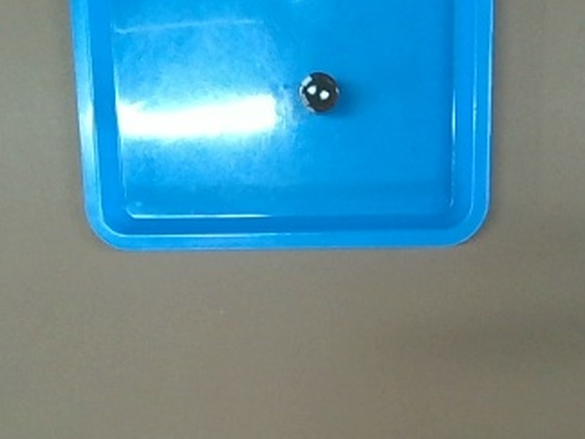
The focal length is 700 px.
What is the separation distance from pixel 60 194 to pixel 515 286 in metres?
0.403

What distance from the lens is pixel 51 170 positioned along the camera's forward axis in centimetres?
61.9

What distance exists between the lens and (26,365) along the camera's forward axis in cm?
63.5

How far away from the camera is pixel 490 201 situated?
0.595 metres

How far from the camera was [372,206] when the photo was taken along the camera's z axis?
60.4cm

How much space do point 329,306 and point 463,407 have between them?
152mm

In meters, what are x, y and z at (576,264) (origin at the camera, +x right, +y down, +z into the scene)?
(0.247, 0.039, 0.594)

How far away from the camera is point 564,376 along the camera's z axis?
1.976 feet

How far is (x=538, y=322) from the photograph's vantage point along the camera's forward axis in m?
0.600

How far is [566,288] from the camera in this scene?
0.596 m

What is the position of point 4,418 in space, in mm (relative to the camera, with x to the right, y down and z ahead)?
(-265, 184, 641)

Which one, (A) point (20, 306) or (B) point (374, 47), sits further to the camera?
(A) point (20, 306)

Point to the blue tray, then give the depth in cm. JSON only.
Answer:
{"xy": [286, 172], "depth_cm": 60.6}

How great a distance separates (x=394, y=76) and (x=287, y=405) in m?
0.301

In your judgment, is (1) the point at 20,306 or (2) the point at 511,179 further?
(1) the point at 20,306

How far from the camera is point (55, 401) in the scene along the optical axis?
0.636 meters

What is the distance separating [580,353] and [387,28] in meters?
0.327
